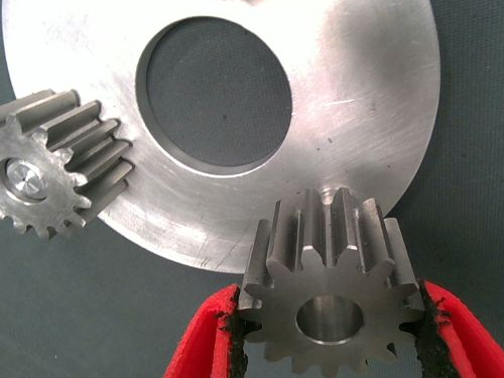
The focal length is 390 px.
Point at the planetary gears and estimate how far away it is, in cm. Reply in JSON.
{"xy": [325, 286], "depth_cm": 8.3}
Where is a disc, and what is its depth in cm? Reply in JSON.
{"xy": [371, 85], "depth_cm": 11.3}
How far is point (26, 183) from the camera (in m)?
0.112
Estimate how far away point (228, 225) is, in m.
0.143
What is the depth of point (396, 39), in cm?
10.6
